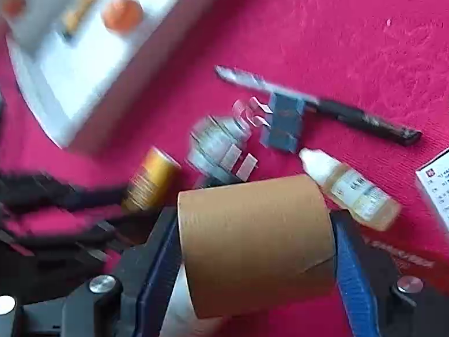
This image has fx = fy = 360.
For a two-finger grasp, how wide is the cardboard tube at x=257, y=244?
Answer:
5 centimeters
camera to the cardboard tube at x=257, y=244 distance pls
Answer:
10 centimeters
